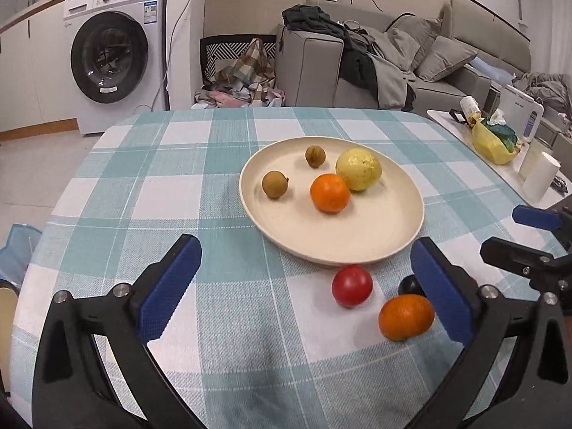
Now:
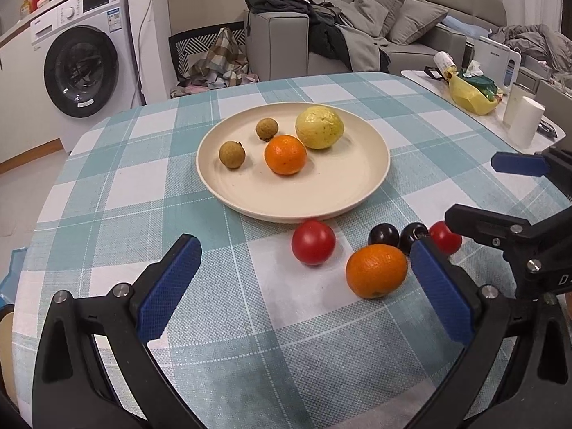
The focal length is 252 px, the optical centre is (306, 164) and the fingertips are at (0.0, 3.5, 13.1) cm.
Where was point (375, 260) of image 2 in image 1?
[411, 309]
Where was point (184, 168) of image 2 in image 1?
[220, 189]
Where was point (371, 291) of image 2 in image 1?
[401, 334]
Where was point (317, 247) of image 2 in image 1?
[357, 291]
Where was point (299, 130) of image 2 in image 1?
[339, 170]
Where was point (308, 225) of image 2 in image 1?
[351, 271]
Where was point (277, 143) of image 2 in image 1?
[326, 181]
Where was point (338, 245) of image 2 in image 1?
[372, 291]
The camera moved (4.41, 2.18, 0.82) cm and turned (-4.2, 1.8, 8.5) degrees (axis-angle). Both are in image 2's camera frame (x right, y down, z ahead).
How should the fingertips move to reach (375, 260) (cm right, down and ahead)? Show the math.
Same point in image 1: (411, 309)
Lens distortion: too large to triangulate
Depth by eye ≈ 16.7 cm
Right of the camera ≈ 5.0 cm
Down from the camera ≈ 6.9 cm
From the fingertips = (right, down, depth) − fingertips = (5.0, 6.9, 16.7) − (0.0, 3.5, 13.1) = (5.0, 3.4, 3.6) cm
Between the fingers? no
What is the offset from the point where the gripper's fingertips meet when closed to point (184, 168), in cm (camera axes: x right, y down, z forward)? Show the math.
Same point in image 1: (220, 189)
Lens distortion: too large to triangulate
Depth by eye ≈ 31.0 cm
Right of the camera ≈ -16.3 cm
Down from the camera ≈ 0.6 cm
From the fingertips = (right, down, depth) − fingertips = (-16.3, 0.6, 31.0) − (0.0, 3.5, 13.1) = (-16.3, -2.9, 17.9) cm
Between the fingers? no
